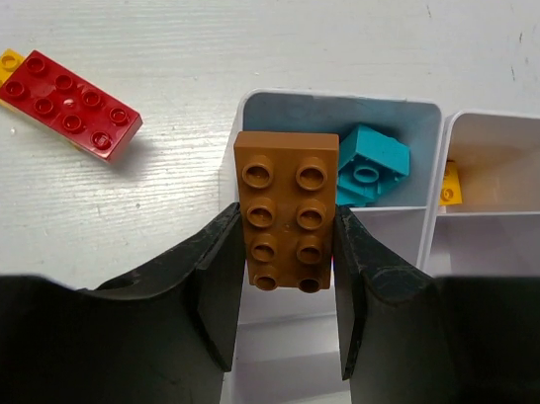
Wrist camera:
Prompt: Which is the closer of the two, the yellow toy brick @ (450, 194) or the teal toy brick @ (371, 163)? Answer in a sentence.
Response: Of the yellow toy brick @ (450, 194) and the teal toy brick @ (371, 163), the one in front from the camera's view is the teal toy brick.

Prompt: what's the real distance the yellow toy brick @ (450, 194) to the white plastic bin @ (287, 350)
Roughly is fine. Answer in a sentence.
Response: The direct distance between the yellow toy brick @ (450, 194) and the white plastic bin @ (287, 350) works out to 16 cm.

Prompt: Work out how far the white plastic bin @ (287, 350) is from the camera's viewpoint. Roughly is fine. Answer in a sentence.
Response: As far as I can tell, the white plastic bin @ (287, 350) is 27 cm from the camera.

